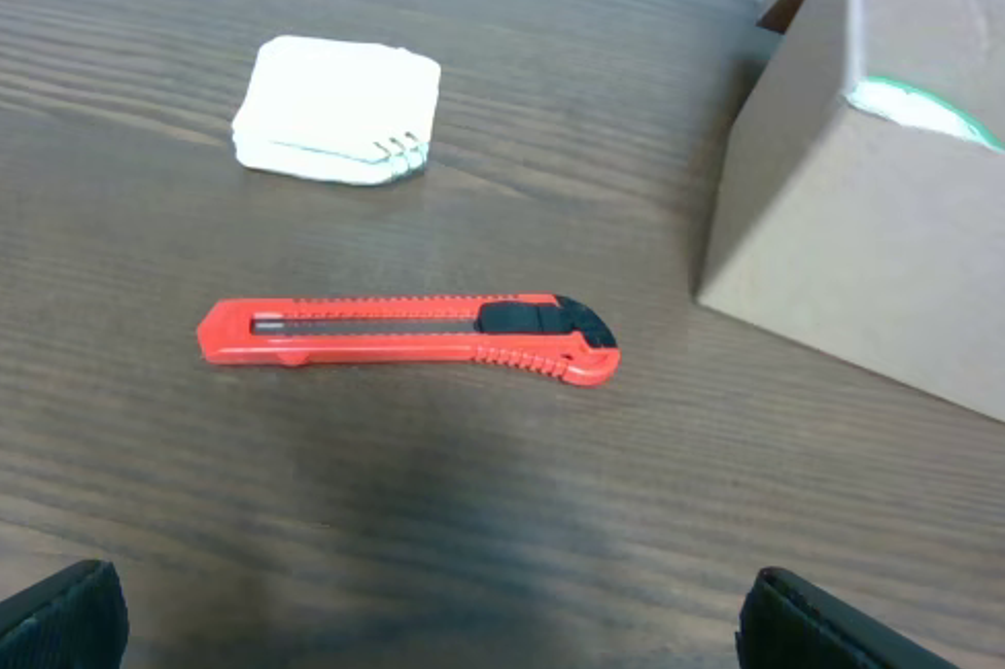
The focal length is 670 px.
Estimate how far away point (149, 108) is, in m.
0.294
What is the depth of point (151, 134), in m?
0.285
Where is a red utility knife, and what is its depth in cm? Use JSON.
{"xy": [540, 334], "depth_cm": 24.0}
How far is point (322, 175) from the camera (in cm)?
27.8
